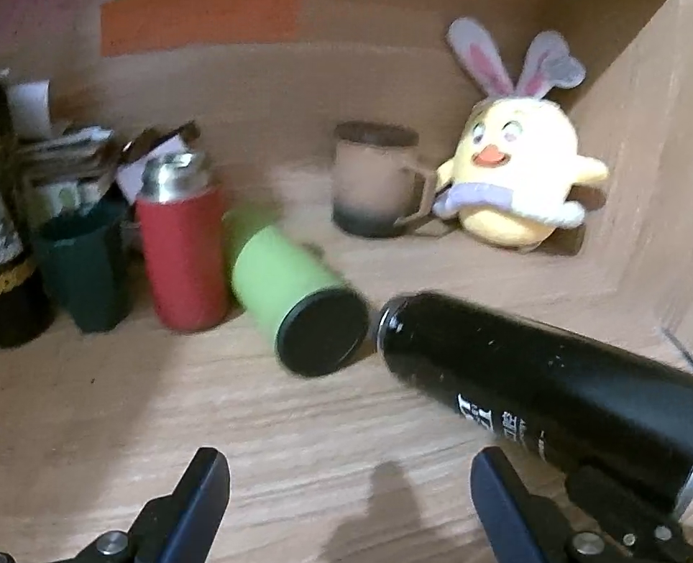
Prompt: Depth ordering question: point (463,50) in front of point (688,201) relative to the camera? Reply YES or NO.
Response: NO

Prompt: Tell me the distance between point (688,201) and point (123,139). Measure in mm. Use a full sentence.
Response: A straight line from point (688,201) to point (123,139) would be 580 millimetres long.

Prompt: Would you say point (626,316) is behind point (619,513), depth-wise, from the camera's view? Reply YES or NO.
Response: YES

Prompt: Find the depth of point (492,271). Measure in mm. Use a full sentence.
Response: From the viewpoint of this photo, point (492,271) is 446 millimetres away.

